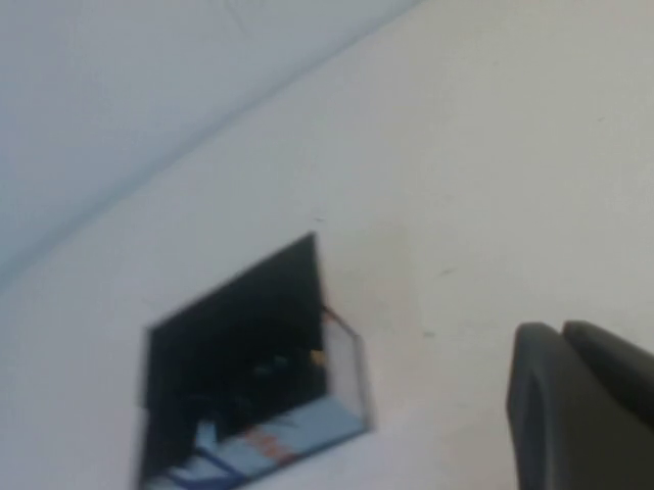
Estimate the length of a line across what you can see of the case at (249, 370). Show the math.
Actual span: about 14.7 cm
Endpoints: (146, 417), (349, 327)
Span in pixels = sqrt((349 - 146)^2 + (417 - 327)^2) = 222 px
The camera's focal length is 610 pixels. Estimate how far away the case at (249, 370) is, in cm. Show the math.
Distance = focal length * actual span / span in pixels = 610 * 14.7 / 222 = 40.4 cm
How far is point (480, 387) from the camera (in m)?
0.32
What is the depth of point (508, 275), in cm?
35.2
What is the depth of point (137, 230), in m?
0.78
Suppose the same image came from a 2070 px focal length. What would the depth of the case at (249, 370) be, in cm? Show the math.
Distance = focal length * actual span / span in pixels = 2070 * 14.7 / 222 = 137.1 cm
